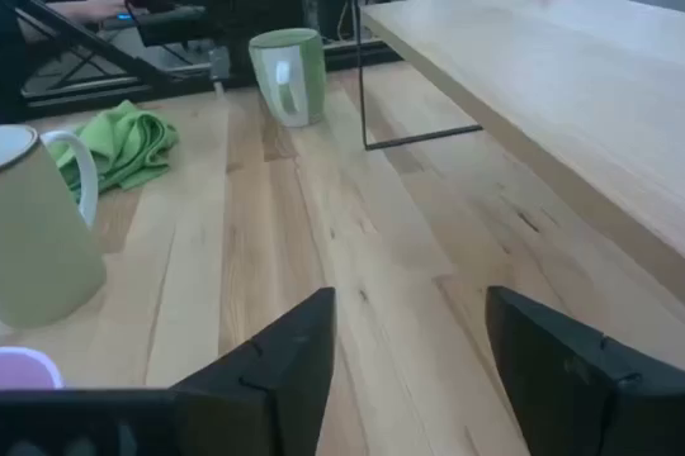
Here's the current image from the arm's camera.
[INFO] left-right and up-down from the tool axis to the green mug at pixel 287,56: Left by 10.7 centimeters and up by 7.8 centimeters.
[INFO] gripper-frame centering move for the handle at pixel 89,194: Left by 25.2 centimeters and down by 3.7 centimeters.
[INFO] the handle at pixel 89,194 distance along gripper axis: 24.0 centimeters.
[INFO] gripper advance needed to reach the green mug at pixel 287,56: 41.0 centimeters.
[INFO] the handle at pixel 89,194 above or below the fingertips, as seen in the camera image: Above.
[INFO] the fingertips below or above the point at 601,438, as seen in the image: Above.
